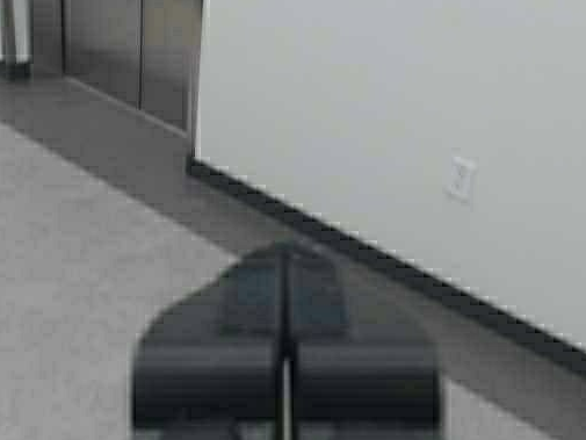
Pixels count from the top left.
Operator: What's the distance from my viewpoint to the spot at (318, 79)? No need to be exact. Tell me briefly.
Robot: Around 233 cm.
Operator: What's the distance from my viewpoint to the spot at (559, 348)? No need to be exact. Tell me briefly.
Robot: Around 206 cm.
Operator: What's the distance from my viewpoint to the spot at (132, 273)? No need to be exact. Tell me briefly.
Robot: Around 219 cm.
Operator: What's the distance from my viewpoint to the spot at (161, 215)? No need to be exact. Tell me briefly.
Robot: Around 252 cm.
